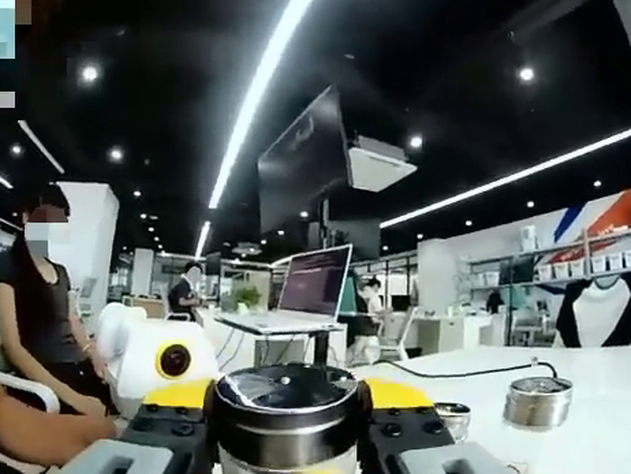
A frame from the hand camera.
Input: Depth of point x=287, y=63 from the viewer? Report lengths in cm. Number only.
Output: 239.0
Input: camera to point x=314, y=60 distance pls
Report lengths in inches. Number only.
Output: 93.0
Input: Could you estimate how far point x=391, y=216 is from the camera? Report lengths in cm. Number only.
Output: 525.1
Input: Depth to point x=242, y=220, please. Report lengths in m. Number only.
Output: 5.902
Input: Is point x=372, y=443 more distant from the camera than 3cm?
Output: Yes.
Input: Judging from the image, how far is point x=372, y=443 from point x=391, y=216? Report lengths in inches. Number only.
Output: 212.2
